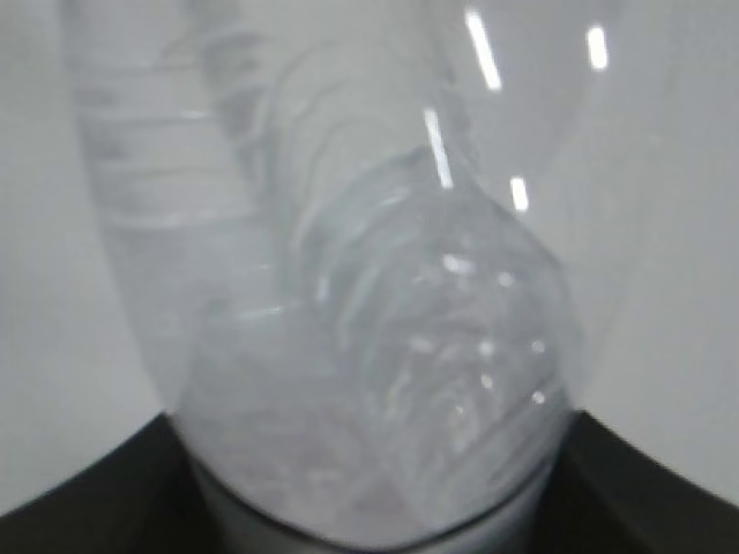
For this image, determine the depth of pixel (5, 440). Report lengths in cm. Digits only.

24.1

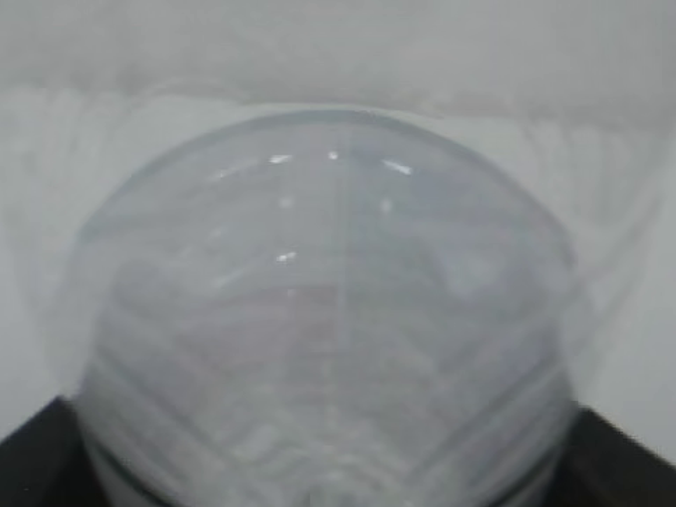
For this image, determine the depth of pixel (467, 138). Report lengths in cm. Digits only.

35.0

